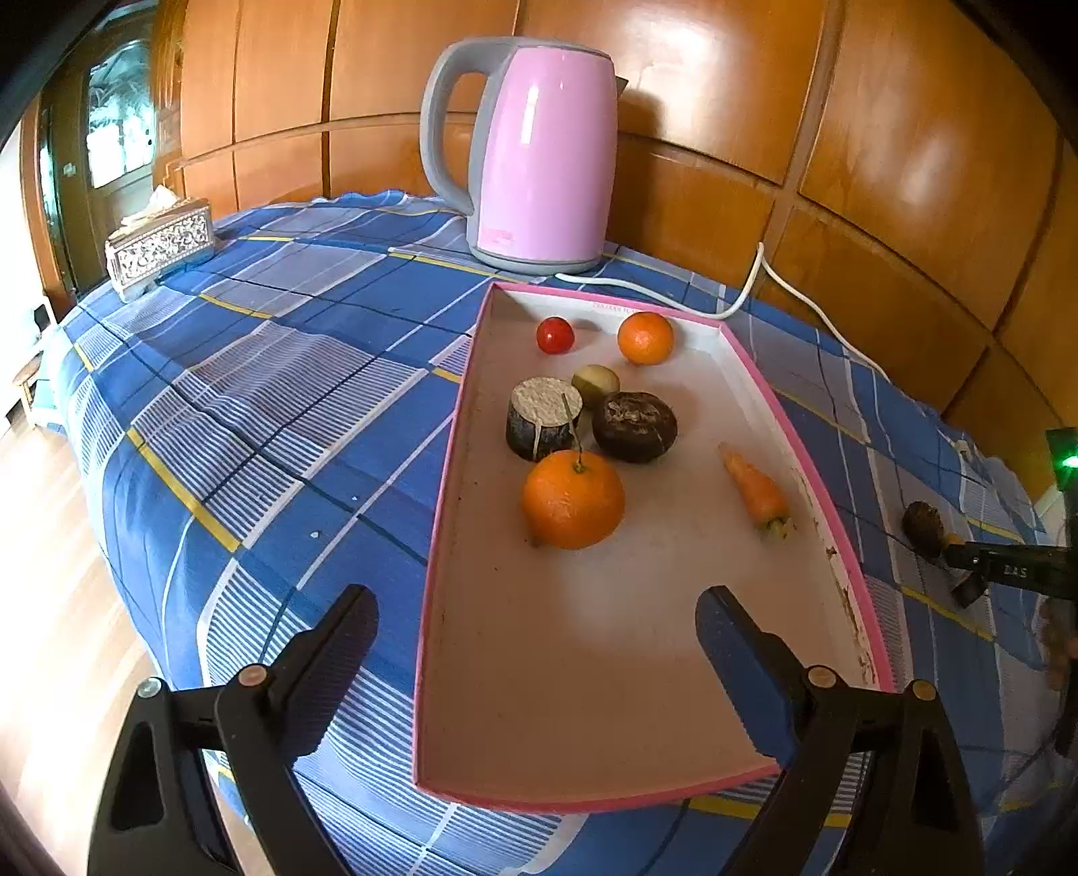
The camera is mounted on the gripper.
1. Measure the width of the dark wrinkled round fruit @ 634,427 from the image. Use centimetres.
4.4
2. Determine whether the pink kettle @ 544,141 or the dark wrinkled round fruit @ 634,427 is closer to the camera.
dark wrinkled round fruit
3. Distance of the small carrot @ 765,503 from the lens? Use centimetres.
18.7
